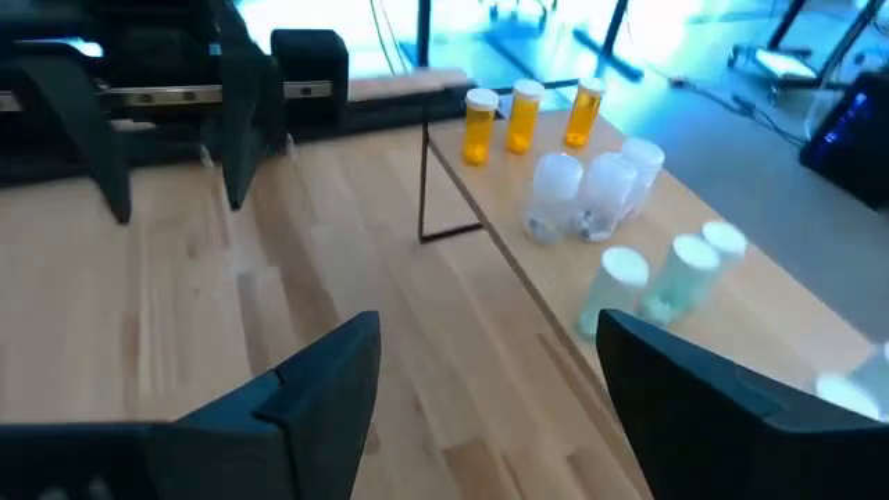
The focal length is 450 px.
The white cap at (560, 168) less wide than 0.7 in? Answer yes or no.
No
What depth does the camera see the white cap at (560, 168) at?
The white cap at (560, 168) sits about 30.5 cm away.
